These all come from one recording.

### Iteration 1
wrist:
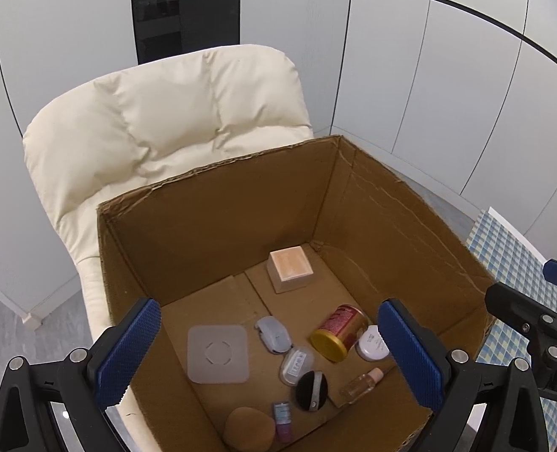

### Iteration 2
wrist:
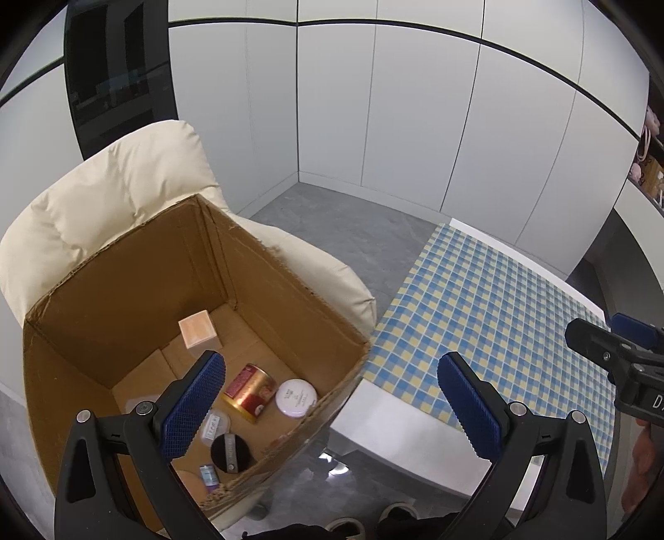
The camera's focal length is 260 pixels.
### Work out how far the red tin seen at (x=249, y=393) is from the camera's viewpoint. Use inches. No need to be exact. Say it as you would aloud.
eleven inches

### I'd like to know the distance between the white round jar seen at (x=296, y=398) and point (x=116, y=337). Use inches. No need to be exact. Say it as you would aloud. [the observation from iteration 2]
eleven inches

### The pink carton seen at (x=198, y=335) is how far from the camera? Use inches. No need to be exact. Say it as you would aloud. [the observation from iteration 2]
thirteen inches

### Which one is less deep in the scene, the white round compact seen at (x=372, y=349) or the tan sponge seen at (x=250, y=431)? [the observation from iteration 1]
the tan sponge

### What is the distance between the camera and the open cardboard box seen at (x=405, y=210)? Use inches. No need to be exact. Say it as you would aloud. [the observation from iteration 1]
eleven inches

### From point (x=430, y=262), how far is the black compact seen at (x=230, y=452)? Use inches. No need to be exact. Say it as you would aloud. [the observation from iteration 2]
eighteen inches

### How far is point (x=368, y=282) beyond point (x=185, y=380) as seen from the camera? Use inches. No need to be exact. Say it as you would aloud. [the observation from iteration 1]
four inches

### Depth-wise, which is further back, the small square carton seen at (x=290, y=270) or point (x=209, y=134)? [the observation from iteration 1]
point (x=209, y=134)

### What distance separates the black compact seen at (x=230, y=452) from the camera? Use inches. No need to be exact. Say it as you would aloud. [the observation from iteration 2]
ten inches

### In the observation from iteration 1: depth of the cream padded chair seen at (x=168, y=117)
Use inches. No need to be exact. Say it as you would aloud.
fifteen inches

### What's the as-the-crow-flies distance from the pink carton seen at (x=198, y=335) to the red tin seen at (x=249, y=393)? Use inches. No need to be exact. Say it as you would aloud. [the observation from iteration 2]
five inches

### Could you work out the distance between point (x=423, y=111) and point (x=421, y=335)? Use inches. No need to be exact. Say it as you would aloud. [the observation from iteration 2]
forty-two inches

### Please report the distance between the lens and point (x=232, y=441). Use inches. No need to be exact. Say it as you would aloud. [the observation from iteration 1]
nine inches

